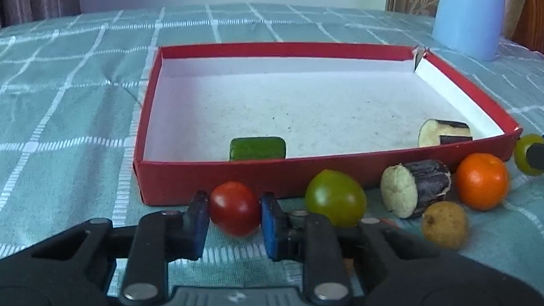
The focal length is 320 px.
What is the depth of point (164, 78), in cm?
32.9
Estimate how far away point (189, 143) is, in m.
0.237
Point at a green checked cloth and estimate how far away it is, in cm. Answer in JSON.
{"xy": [17, 139], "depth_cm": 23.0}
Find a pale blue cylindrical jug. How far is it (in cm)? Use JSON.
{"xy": [468, 21], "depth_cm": 47.1}
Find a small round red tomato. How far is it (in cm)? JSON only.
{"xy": [235, 204], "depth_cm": 13.9}
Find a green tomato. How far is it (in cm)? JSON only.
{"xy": [333, 194], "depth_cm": 16.0}
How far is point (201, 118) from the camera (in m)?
0.268
